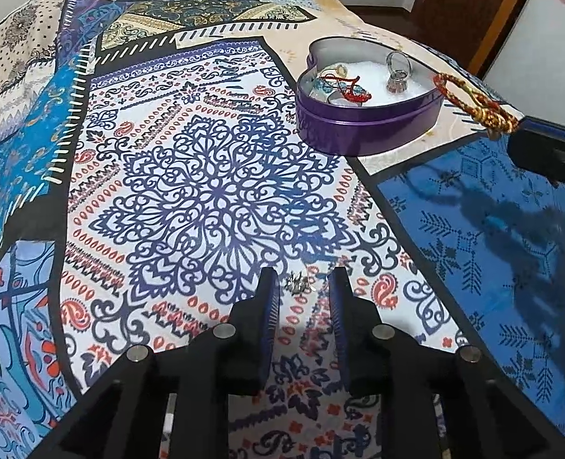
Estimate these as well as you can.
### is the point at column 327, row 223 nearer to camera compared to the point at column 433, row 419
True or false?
False.

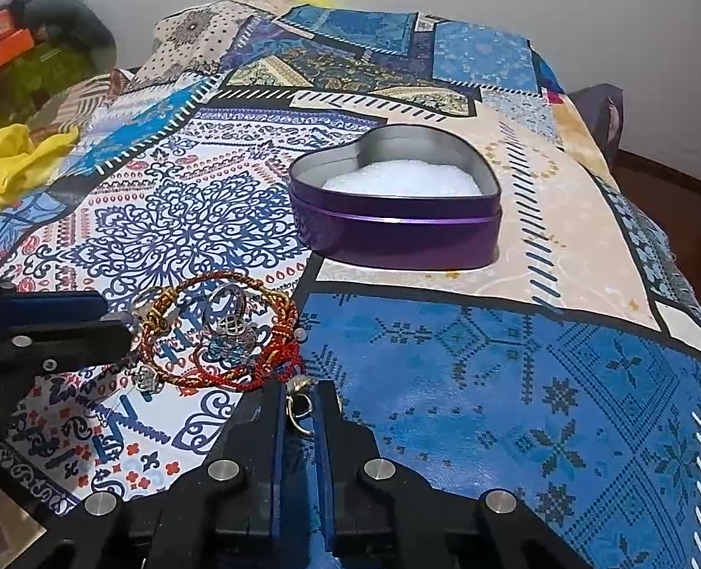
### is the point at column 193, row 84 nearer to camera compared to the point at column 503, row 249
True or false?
False.

